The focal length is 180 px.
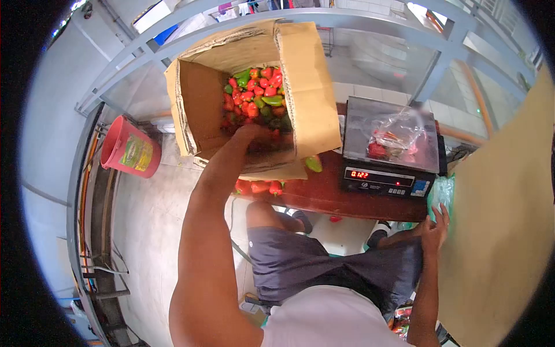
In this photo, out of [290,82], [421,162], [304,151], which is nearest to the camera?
[290,82]

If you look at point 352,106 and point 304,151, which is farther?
point 352,106

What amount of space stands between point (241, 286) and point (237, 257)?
21.0 cm

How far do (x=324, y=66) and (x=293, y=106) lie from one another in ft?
0.37

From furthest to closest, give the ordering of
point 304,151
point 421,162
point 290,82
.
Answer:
point 421,162
point 304,151
point 290,82

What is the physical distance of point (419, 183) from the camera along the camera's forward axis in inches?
19.37

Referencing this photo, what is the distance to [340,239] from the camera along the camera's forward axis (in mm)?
971

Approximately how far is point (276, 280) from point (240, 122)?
1.825 ft

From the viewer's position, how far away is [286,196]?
61.0 cm

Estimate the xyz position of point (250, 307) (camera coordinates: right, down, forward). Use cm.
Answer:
(-23.7, 76.6, 70.4)

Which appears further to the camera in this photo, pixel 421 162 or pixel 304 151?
pixel 421 162

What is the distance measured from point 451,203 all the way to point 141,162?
80.25 inches

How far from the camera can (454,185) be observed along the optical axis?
448 mm

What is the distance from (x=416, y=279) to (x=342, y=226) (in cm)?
65.6

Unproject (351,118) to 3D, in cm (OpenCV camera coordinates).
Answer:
(18.2, -14.4, 53.1)

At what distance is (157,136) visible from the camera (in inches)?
56.69

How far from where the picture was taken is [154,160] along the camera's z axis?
1293 mm

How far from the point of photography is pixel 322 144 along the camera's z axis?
37.7cm

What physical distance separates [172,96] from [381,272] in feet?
2.62

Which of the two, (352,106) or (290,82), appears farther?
(352,106)

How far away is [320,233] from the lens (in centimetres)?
97.2

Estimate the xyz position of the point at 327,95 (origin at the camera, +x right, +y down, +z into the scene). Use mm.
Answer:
(68, -141, 347)

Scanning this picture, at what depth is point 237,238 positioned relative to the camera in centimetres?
102.5
